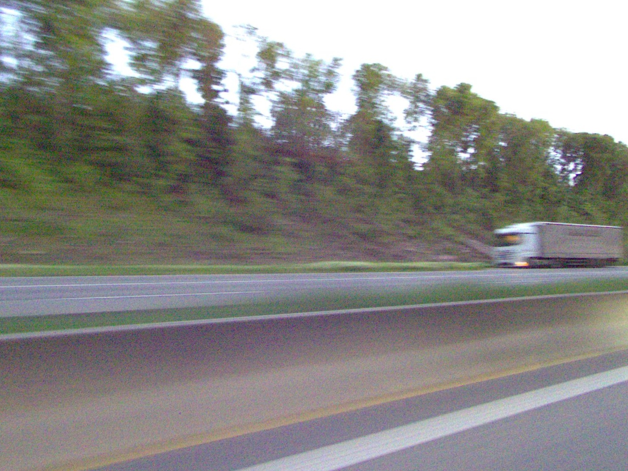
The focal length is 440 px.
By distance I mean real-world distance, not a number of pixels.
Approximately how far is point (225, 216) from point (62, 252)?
662 inches

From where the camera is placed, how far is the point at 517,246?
129 ft

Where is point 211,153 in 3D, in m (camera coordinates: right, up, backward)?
(-11.58, 8.91, -49.43)

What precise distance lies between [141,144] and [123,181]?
18.4 ft

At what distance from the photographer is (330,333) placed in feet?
13.2

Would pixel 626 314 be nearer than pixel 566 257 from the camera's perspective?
Yes

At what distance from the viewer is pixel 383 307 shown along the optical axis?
457 cm

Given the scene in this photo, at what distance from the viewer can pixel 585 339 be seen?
638cm

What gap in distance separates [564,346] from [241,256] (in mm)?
34470

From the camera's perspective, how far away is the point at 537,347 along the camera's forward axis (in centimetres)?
569

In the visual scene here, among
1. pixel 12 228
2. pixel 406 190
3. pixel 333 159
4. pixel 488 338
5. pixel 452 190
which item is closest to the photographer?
pixel 488 338

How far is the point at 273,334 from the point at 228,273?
64.7 ft

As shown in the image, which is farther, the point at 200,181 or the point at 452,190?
the point at 452,190

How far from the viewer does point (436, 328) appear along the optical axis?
15.9ft

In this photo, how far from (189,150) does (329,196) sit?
17855 millimetres

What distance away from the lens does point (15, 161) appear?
37713 millimetres

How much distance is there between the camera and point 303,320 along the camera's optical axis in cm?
390

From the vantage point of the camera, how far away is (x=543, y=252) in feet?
132

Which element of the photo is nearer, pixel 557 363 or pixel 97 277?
pixel 557 363

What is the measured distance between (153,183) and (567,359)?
149 ft

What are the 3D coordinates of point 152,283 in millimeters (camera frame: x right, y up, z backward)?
(-6124, -1759, -16371)

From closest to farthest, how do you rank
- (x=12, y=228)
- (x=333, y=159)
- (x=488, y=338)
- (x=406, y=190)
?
(x=488, y=338), (x=12, y=228), (x=406, y=190), (x=333, y=159)

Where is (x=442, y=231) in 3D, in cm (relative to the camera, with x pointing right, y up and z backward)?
(1703, 43, -5915)
